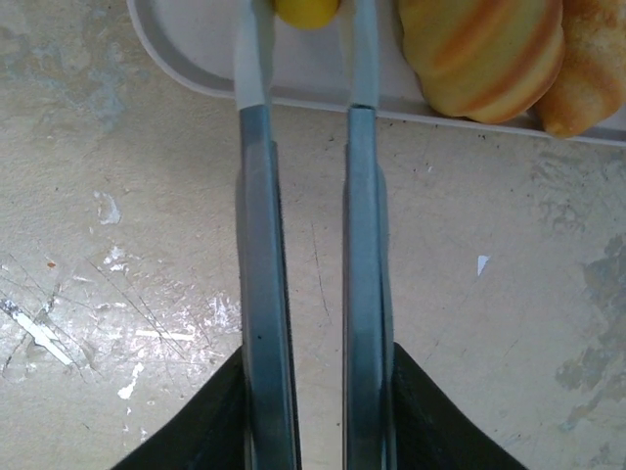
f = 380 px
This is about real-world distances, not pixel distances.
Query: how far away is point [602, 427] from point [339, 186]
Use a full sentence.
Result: Point [602, 427] lies at a distance from point [339, 186] of about 34.7 centimeters.
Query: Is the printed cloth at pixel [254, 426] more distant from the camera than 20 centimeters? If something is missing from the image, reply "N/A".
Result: N/A
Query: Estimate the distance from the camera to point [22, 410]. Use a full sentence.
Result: Relative to the camera, point [22, 410] sits at a depth of 16.7 centimeters.
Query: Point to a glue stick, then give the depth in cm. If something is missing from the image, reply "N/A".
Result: N/A
